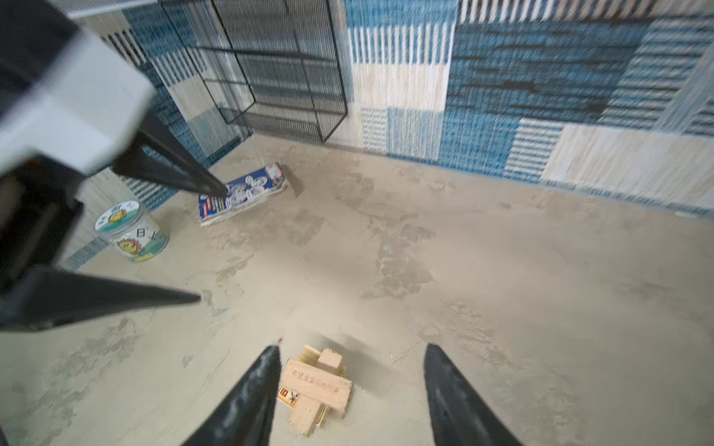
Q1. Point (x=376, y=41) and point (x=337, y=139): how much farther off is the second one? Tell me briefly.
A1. Around 202 mm, I think.

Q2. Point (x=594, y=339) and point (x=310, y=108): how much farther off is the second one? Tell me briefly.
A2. Around 364 mm, I think.

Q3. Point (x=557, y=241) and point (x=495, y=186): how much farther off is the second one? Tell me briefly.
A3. Around 101 mm, I think.

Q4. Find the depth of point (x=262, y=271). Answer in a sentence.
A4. It's 447 mm away.

